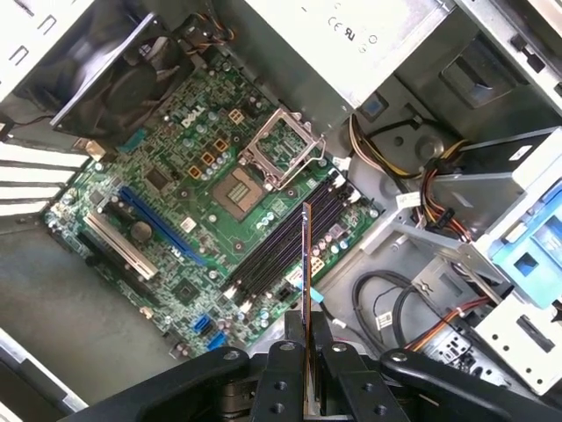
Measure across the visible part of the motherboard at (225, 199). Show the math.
Real span ≈ 24.5 cm
Edge pixels: (128, 298), (302, 123)
Apparent span = √((302 − 128)² + (298 − 123)²) = 247 px
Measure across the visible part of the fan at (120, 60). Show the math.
Real span ≈ 8.6 cm
Edge pixels: (58, 129), (157, 21)
Apparent span = √((157 − 58)² + (129 − 21)²) = 147 px
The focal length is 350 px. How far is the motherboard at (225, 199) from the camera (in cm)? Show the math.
Distance = focal length × real span / apparent span = 350 × 24.5 / 247 = 34.7 cm
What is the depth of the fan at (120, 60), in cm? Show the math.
Distance = focal length × real span / apparent span = 350 × 8.6 / 147 = 20.5 cm
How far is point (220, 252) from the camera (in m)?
0.349
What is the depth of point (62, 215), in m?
0.345
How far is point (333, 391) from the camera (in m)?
0.094
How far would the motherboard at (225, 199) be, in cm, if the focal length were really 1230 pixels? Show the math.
Distance = focal length × real span / apparent span = 1230 × 24.5 / 247 = 122.0 cm
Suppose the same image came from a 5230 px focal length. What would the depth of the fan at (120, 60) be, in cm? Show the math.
Distance = focal length × real span / apparent span = 5230 × 8.6 / 147 = 306.0 cm
